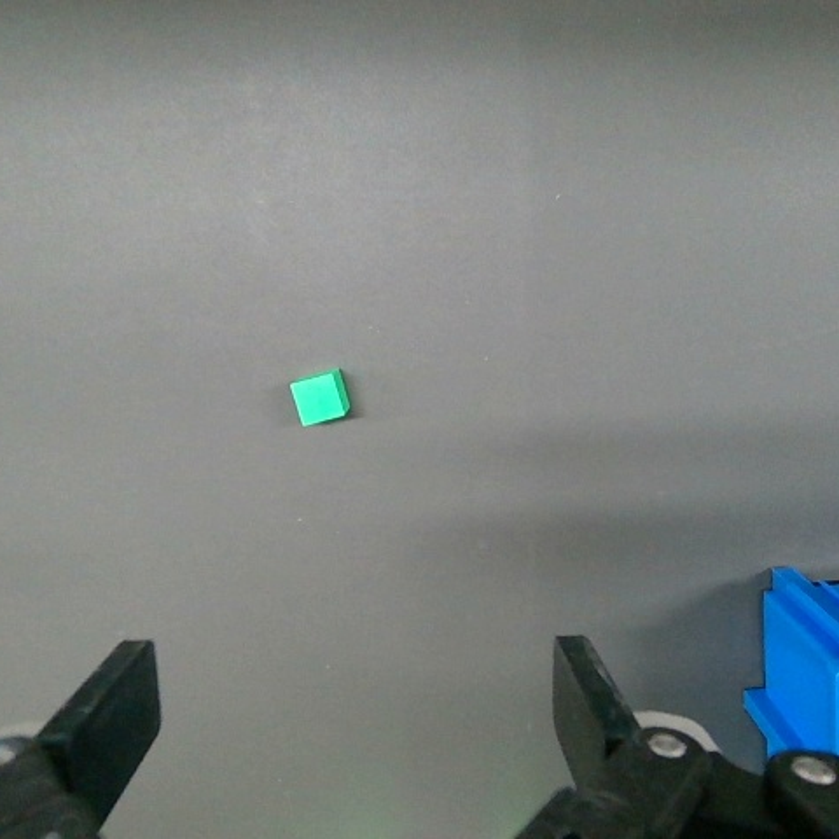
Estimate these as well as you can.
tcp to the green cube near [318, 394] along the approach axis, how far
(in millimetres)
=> 374 millimetres more.
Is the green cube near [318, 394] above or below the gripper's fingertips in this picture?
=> The green cube near [318, 394] appears above the gripper's fingertips in the picture.
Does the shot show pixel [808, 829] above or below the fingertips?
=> In the shot, pixel [808, 829] is below the fingertips.
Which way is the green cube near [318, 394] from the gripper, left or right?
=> Confirmed: left.
